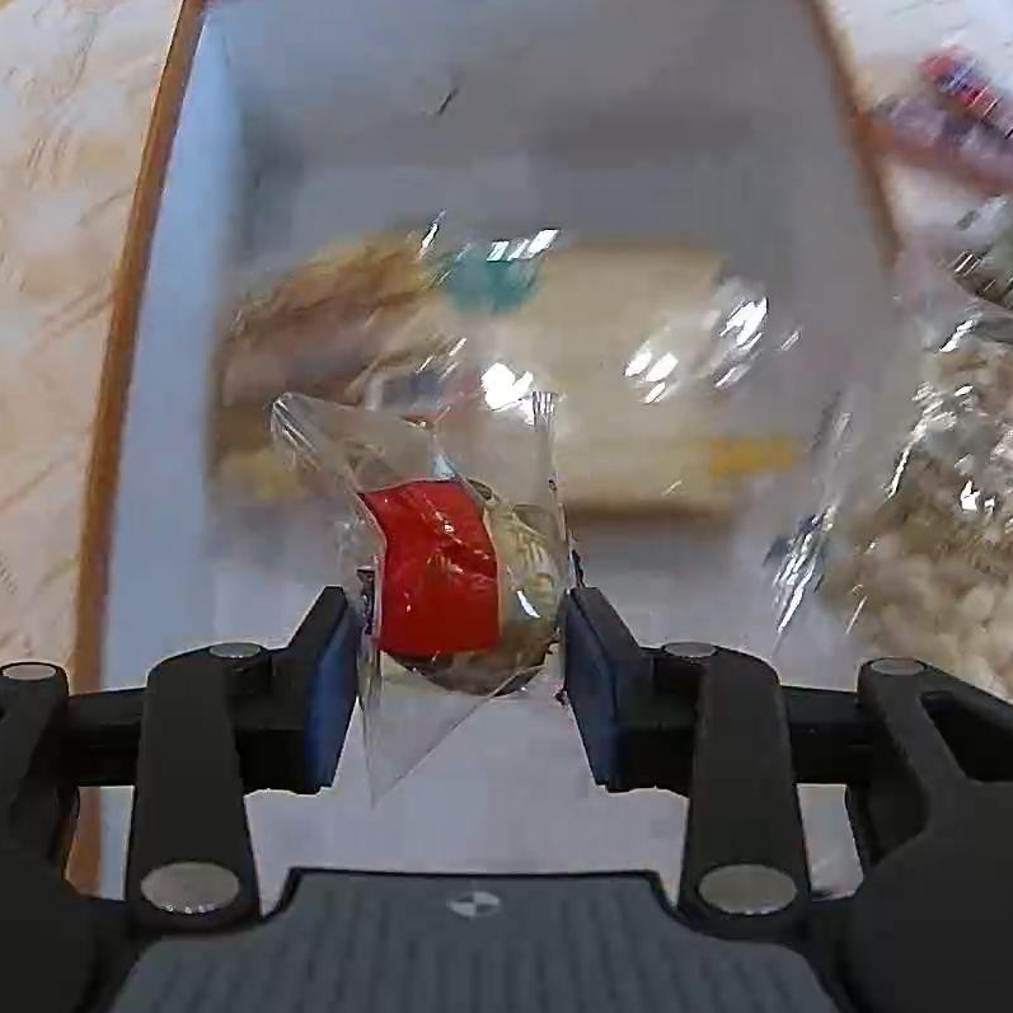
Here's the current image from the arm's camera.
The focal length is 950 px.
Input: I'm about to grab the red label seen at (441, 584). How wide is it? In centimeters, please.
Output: 1.7 centimeters
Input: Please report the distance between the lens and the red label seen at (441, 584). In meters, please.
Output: 0.130 meters
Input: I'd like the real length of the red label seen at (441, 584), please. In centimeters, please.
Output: 2.5 centimeters
